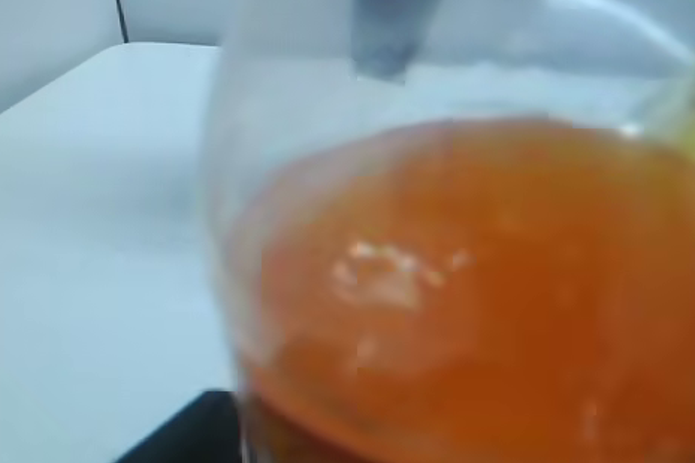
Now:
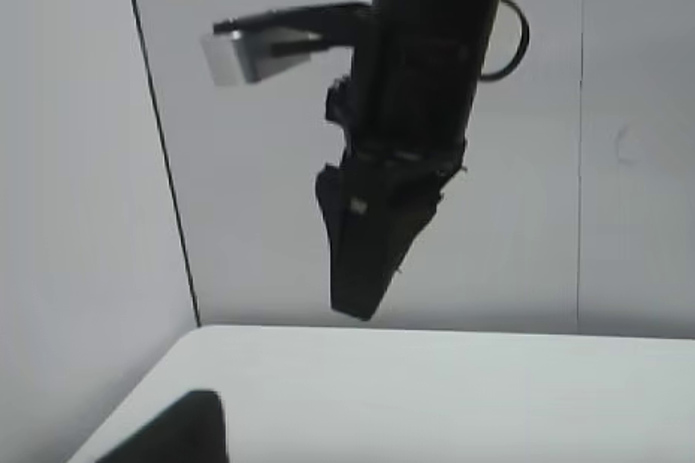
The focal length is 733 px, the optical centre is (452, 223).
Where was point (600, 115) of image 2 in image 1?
out of view
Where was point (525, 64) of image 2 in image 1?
out of view
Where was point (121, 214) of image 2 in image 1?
out of view
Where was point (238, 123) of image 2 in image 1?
out of view
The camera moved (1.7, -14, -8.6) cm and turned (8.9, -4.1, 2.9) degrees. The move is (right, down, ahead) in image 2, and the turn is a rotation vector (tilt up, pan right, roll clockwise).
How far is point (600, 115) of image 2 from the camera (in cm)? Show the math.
Same point in image 1: out of view, so can't triangulate
Depth by eye ≈ 68.6 cm
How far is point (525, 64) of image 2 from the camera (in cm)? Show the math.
Same point in image 1: out of view, so can't triangulate
Depth by eye ≈ 67.6 cm
